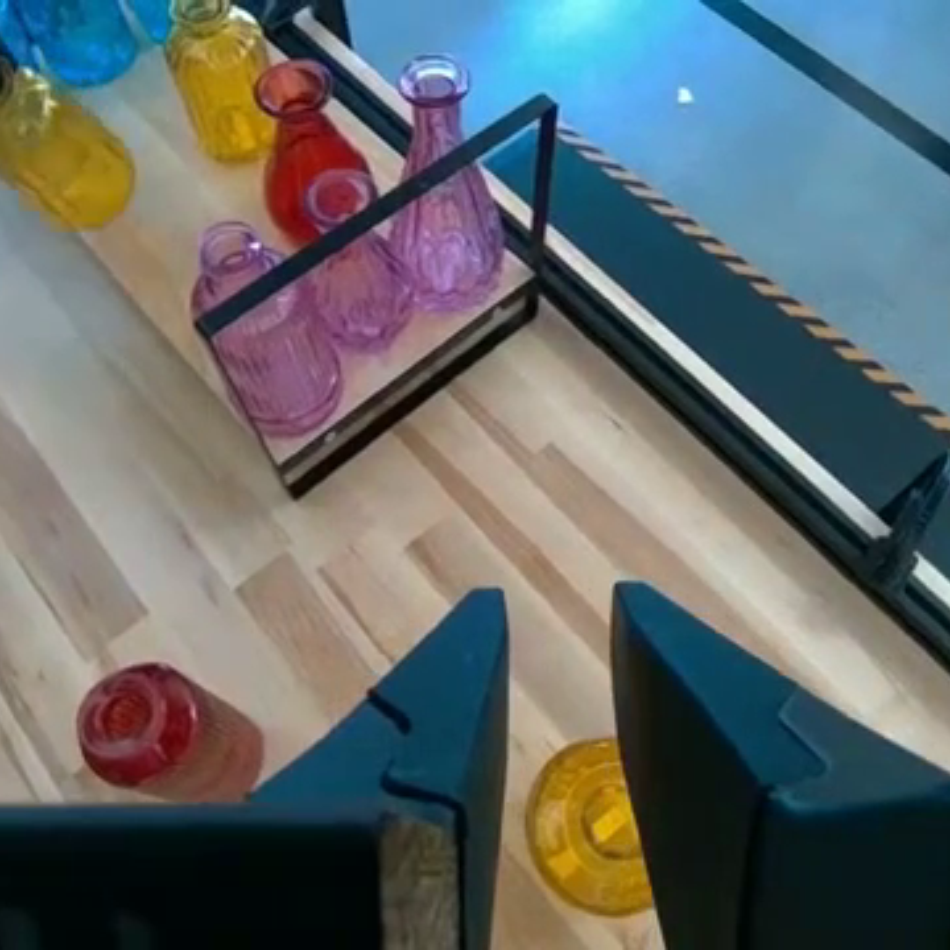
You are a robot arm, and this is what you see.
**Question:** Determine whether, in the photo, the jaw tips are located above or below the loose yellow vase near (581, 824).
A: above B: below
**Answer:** A

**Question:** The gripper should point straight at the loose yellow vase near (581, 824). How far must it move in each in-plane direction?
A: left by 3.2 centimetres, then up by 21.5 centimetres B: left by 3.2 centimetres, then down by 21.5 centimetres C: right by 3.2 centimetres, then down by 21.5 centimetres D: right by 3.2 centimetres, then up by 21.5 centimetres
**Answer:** C

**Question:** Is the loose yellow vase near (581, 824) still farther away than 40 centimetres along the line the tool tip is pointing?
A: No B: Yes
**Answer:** A

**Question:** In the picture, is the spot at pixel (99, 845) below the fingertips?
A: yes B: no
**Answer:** A

